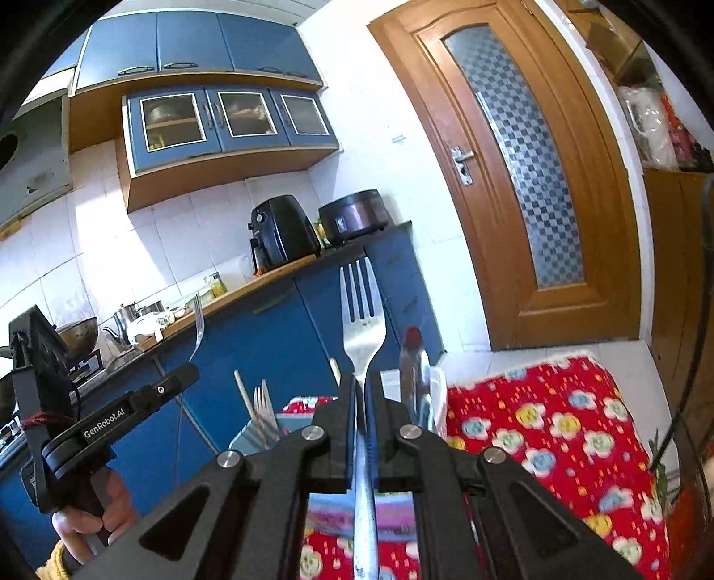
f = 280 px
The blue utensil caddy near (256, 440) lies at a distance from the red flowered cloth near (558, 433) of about thirty-four centimetres.
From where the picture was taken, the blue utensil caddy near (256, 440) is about twenty-four centimetres away.
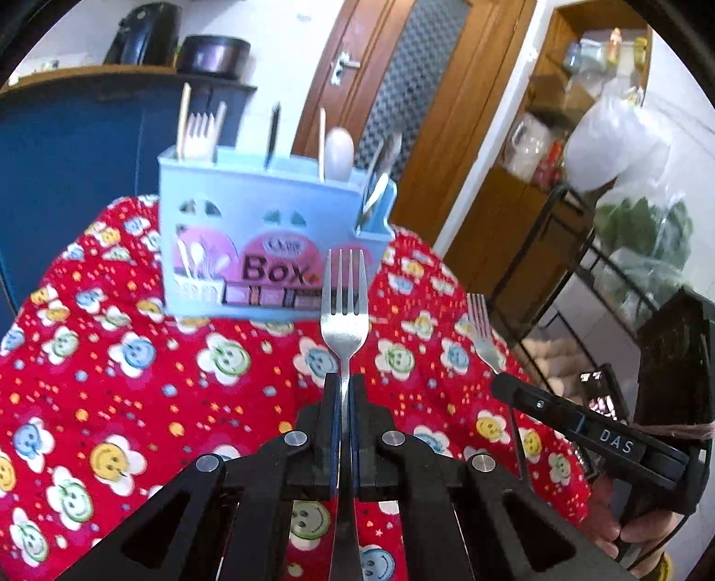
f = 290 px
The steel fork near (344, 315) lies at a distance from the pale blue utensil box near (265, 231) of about nine centimetres.
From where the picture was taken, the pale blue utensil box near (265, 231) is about nineteen centimetres away.
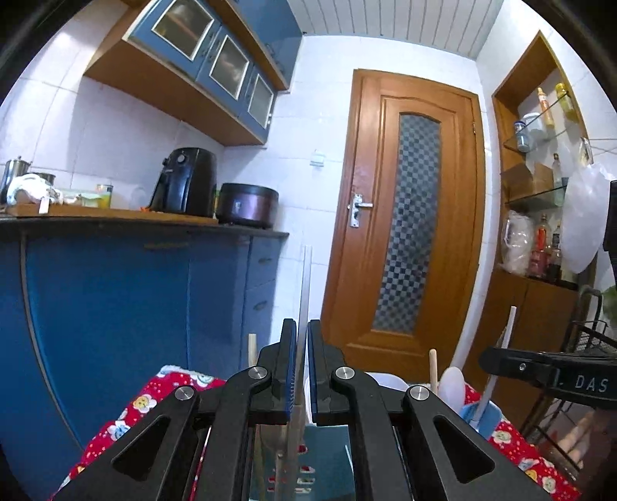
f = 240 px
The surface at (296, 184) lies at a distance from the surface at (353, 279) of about sixty-three centimetres.
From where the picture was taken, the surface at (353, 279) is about one hundred twenty-seven centimetres away.
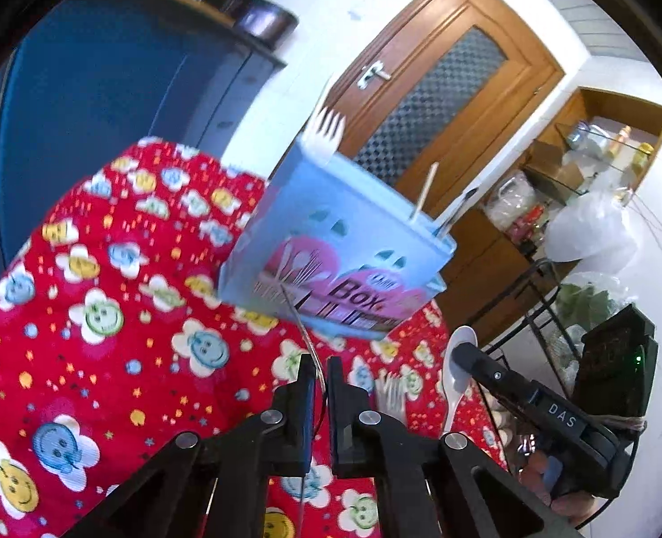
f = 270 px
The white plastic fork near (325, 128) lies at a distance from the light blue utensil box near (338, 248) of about nine centimetres.
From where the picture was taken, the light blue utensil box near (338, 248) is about nineteen centimetres away.
